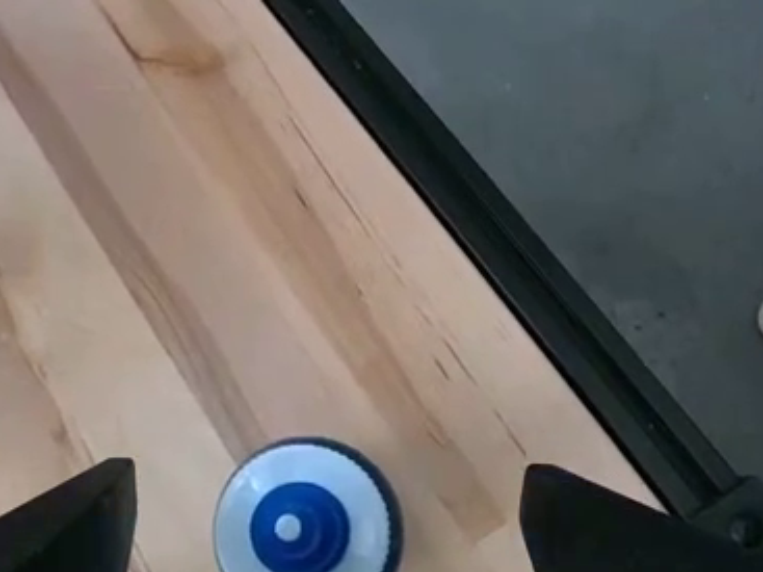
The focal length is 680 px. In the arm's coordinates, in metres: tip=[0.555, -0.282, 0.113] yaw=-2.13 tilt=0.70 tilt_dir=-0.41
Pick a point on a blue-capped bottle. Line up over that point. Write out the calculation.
Blue-capped bottle: pixel (306, 531)
Going straight down, the gripper lands at: (344, 497)
Error right in the picture ≈ -0.005 m
Error up in the picture ≈ -0.007 m
Picture right, in the arm's axes = (cos(yaw), sin(yaw)) = (cos(-2.13), sin(-2.13)) = (-0.531, -0.848)
Picture up, in the arm's axes = (-sin(yaw), cos(yaw)) = (0.848, -0.531)
Move = error right × picture right + error up × picture up = -0.005 × (-0.531, -0.848) + (-0.007) × (0.848, -0.531) = (-0.003, 0.008) m
Target = tip + move = (0.555, -0.282) + (-0.003, 0.008) = (0.552, -0.274) m
Distance to move = √((-0.003)² + 0.008²) = 0.009 m
Lined up to begin with (within 0.02 m)? 0.009 < 0.02, so yes
